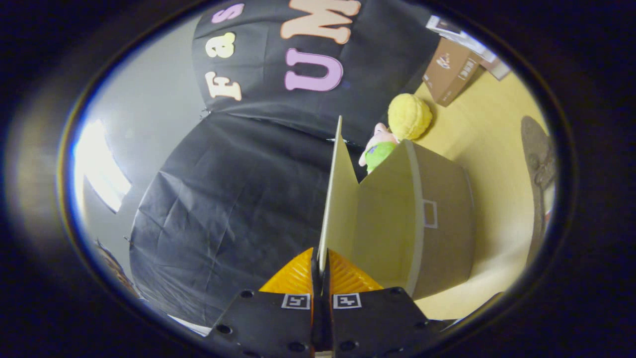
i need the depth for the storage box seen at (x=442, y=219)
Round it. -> I'd estimate 0.16 meters.
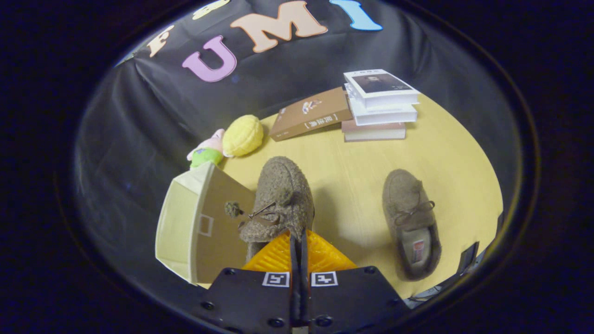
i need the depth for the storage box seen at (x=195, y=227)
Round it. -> I'd estimate 0.18 meters.
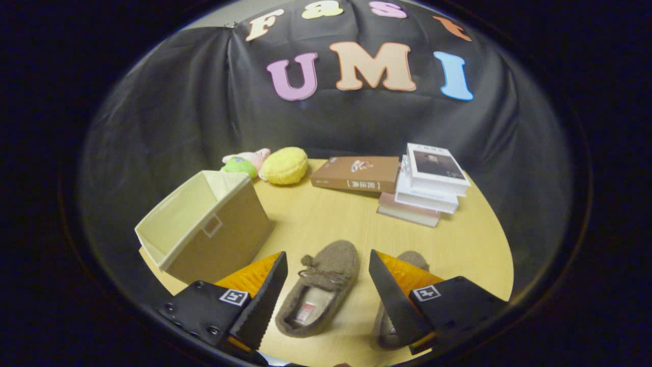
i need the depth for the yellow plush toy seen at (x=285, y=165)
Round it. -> I'd estimate 0.51 meters.
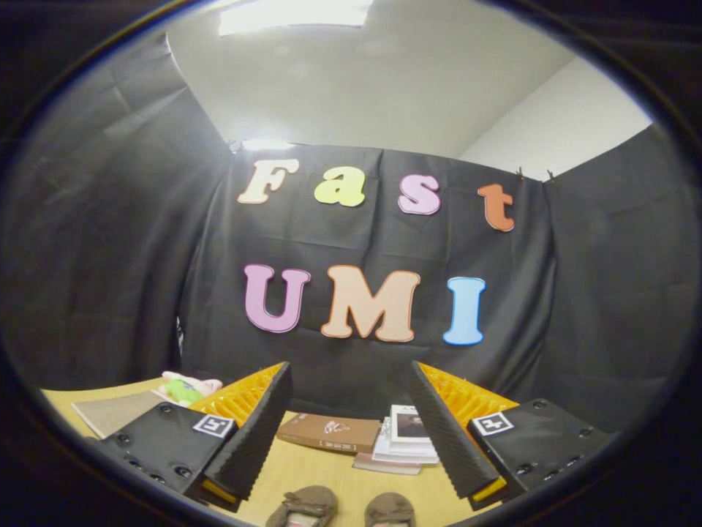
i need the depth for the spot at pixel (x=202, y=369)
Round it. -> I'd estimate 0.88 meters.
